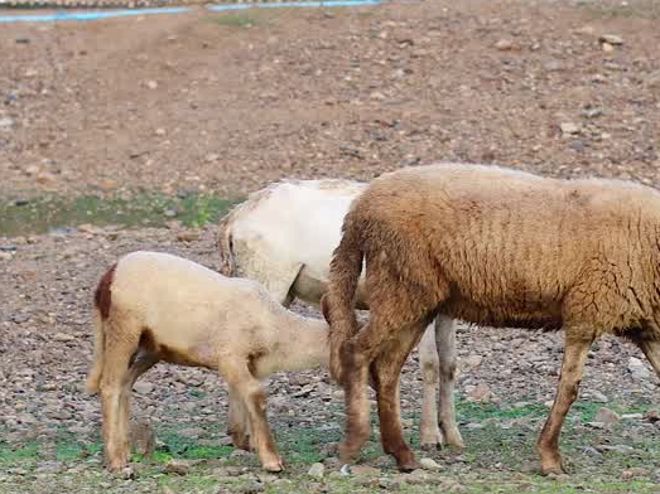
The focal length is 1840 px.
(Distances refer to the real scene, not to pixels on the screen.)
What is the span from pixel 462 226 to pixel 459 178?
294 millimetres

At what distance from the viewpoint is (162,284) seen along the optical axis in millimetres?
8732

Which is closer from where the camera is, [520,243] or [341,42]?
[520,243]

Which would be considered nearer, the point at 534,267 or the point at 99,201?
the point at 534,267

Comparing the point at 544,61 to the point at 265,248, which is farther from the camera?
the point at 544,61

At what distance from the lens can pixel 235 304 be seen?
8742 millimetres

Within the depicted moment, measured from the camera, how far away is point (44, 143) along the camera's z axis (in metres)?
19.7

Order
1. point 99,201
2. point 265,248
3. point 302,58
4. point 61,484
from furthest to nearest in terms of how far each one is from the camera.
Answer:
point 302,58 → point 99,201 → point 265,248 → point 61,484

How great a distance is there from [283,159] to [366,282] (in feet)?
31.7

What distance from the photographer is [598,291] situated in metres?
8.56

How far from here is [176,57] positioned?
21756 millimetres

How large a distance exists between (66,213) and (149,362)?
8518 mm

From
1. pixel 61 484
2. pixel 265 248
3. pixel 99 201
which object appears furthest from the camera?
pixel 99 201

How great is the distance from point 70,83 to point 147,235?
6.01 metres

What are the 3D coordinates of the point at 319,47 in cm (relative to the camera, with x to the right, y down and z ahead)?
(-12, -236, 2168)

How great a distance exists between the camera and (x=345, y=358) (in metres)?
8.91

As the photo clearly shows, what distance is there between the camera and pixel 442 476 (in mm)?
8381

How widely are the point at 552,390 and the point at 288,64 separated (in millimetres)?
10649

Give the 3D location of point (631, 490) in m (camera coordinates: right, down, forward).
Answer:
(1.31, 1.06, 7.96)

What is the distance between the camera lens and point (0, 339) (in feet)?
41.9

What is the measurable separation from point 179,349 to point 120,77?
12955 mm

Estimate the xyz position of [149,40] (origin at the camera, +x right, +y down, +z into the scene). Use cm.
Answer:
(-219, -250, 2237)

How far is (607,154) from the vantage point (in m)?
18.2
